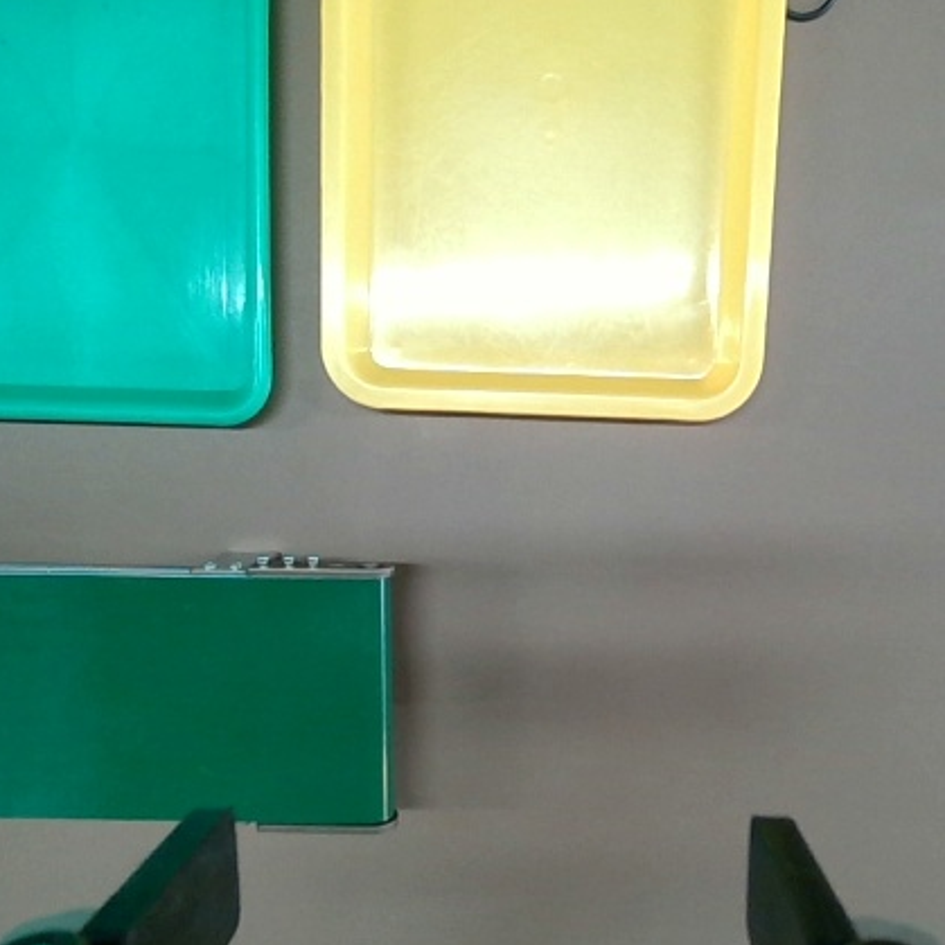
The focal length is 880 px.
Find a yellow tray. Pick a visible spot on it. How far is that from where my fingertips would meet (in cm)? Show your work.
Where the fingertips would meet: at (500, 837), depth ≈ 16.4 cm
Yellow tray: at (549, 145), depth ≈ 53.0 cm
Ahead = object depth − fingertip depth = 53.0 − 16.4 = 36.6 cm
Right of the fingertips ≈ 0.5 cm
Down from the fingertips ≈ -28.8 cm
Distance = √(ahead² + right² + down²) = √(36.6² + 0.5² + (-28.8)²) = 46.6 cm
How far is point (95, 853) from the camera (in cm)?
59.3
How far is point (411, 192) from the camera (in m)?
0.533
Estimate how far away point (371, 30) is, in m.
0.518
